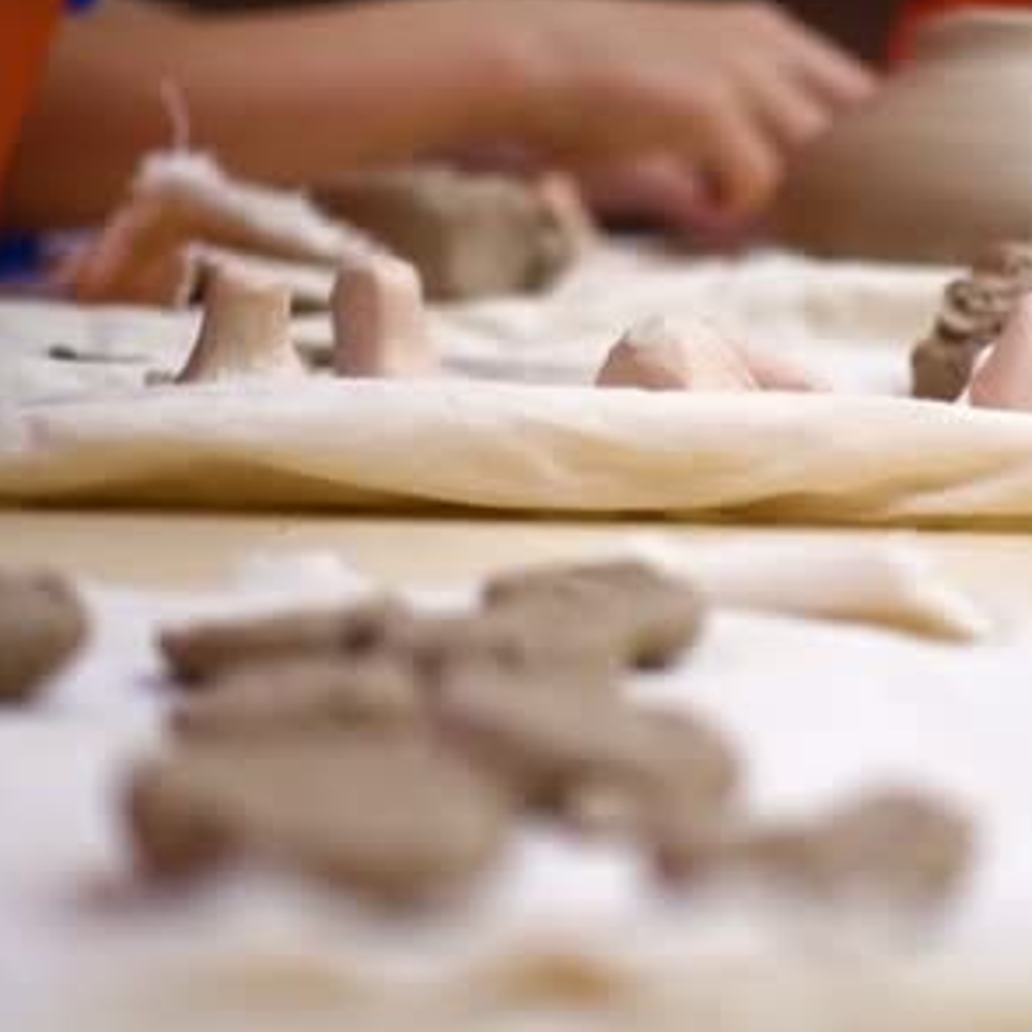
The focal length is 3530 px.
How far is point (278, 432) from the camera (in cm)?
95.0
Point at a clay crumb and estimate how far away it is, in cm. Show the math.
Pixel: (320, 813)
Opposite edges: (127, 802), (509, 827)
Size in pixels = sqrt((509 - 127)^2 + (827 - 802)^2) = 383 px
Physical size ≈ 7.9 cm
Depth = focal length * physical size / size in pixels = 3530 * 7.9 / 383 = 72.8 cm
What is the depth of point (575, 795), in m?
0.755
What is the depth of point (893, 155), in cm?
128.3
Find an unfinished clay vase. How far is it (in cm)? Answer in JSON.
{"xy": [988, 155], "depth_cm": 125.8}
